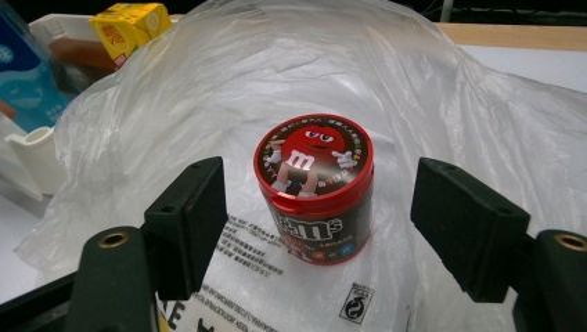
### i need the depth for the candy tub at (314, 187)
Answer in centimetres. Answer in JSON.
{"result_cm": 14.6}

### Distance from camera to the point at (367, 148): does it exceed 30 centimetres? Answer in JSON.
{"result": false}

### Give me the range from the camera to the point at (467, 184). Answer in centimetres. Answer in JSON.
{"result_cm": 7.8}

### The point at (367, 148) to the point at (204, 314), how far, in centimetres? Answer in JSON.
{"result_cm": 14.2}

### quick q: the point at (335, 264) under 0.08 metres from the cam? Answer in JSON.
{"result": false}

